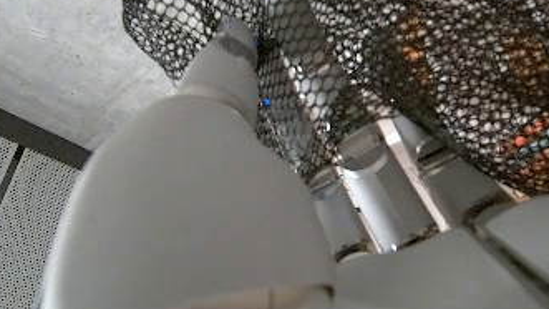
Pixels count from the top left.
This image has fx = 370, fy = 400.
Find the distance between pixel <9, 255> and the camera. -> 1067 mm
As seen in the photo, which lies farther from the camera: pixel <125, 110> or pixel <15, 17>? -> Pixel <125, 110>
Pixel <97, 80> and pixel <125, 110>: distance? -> 126 mm
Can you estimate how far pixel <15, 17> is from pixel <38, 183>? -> 504 mm
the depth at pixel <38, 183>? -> 1187 mm
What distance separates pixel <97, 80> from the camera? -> 1049 mm
